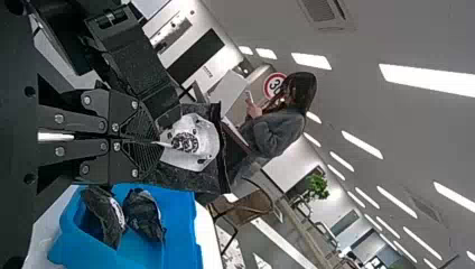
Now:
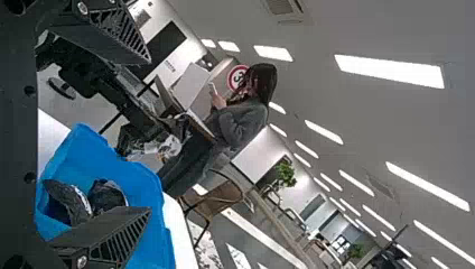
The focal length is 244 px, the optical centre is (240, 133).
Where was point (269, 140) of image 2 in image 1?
[302, 149]
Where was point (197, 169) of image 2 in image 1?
[229, 178]
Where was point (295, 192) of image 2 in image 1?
[327, 205]
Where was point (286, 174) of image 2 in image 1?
[318, 185]
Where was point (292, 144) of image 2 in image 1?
[327, 154]
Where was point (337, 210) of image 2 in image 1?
[373, 228]
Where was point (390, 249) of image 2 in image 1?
out of view
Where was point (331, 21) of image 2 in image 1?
[376, 28]
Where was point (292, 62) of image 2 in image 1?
[331, 70]
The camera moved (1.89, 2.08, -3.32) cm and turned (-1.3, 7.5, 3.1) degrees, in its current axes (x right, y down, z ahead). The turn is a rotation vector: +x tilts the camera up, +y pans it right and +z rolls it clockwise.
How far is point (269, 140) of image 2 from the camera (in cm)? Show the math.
Same point in image 1: (302, 149)
Lens distortion: small
Without the rotation = (302, 149) rotated by (1.3, -7.5, -3.1) degrees = (269, 141)
Disparity in y = 141 - 140 = 1 px, too small to triangulate
Estimated depth: about 650.4 cm
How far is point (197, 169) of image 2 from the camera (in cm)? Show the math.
Same point in image 1: (229, 178)
Lens distortion: small
Without the rotation = (229, 178) rotated by (1.3, -7.5, -3.1) degrees = (199, 174)
Disparity in y = 174 - 169 = 5 px, too small to triangulate
Estimated depth: about 146.0 cm
